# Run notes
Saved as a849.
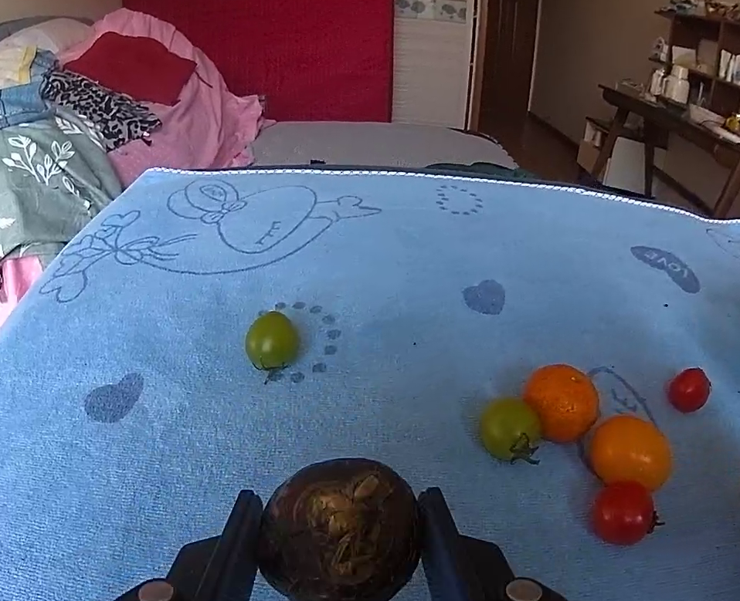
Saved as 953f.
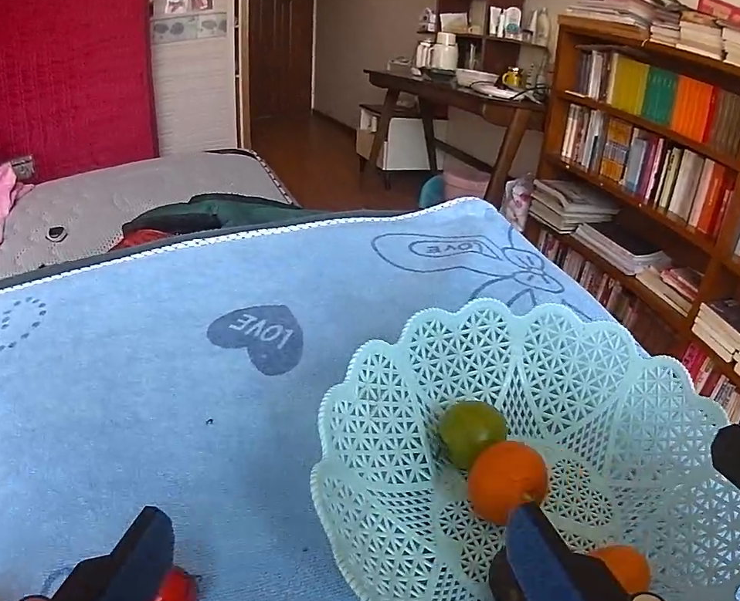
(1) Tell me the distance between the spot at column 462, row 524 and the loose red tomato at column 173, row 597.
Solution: 13.6 cm
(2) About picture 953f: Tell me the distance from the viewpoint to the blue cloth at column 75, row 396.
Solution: 25.4 cm
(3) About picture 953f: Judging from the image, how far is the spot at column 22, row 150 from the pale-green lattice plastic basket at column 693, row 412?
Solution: 316.6 cm
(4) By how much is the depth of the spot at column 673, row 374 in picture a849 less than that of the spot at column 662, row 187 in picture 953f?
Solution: 101.0 cm
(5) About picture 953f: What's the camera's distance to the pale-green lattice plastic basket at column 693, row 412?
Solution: 21.4 cm
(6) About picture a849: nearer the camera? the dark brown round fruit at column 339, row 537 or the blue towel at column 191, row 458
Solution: the dark brown round fruit
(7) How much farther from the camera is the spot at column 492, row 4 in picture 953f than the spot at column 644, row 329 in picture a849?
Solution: 152.5 cm
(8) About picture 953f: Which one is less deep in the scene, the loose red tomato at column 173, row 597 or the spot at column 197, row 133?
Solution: the loose red tomato at column 173, row 597
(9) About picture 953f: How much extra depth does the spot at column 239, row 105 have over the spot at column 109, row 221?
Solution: 172.2 cm
